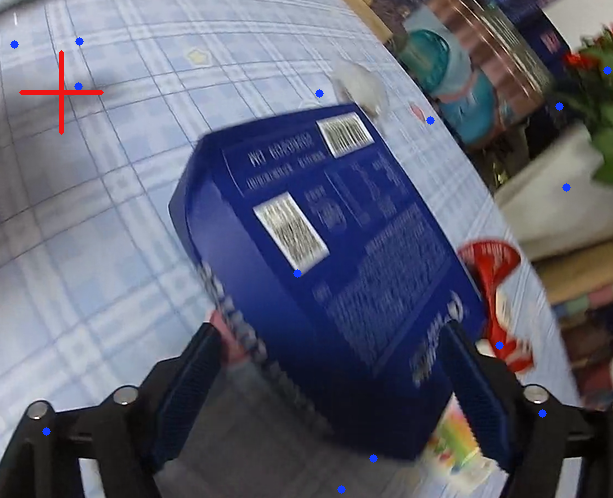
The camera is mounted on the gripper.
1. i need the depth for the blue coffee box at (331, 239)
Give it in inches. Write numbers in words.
Five inches
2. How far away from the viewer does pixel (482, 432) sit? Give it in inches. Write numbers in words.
Three inches
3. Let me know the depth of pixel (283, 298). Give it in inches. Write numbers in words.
Four inches
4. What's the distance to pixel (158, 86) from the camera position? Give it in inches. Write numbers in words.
Six inches
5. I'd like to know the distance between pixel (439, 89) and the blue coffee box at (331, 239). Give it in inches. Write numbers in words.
Fourteen inches
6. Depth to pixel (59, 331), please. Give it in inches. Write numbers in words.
Four inches
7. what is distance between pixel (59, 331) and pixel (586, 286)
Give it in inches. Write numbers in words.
Twenty-one inches
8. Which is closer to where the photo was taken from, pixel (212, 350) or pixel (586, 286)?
Pixel (212, 350)
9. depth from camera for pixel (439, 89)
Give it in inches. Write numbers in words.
Fifteen inches
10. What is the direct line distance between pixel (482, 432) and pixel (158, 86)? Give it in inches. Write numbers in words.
Eight inches
